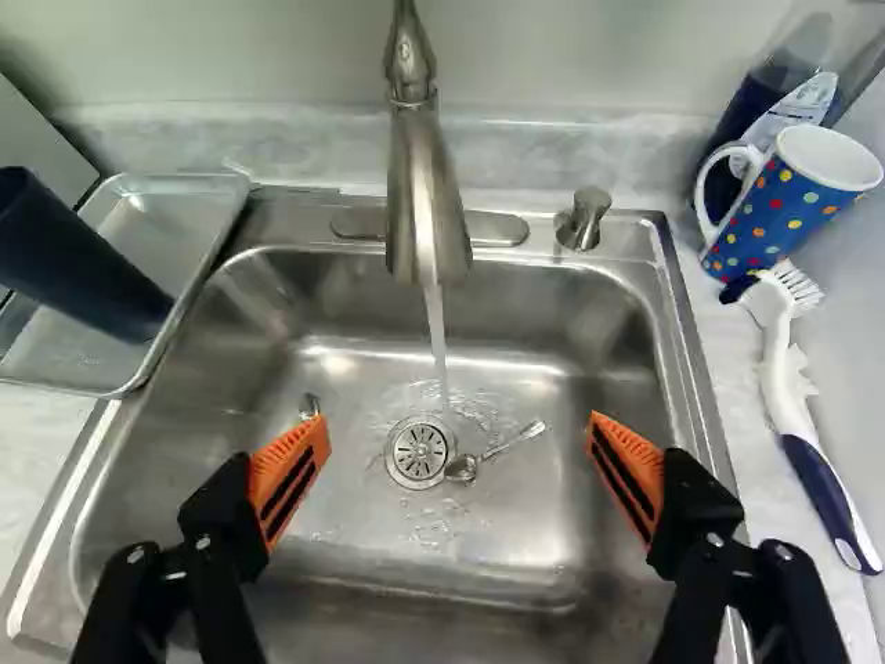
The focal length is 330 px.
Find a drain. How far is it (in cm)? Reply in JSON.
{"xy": [418, 453], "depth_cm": 51.5}
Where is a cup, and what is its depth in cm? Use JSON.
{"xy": [76, 264], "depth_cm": 28.2}
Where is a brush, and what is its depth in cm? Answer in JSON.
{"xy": [797, 401], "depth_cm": 30.9}
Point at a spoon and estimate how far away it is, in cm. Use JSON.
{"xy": [510, 444], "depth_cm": 51.1}
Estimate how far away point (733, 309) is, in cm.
36.9
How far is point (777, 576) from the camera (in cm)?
9.2
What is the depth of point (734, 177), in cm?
34.6
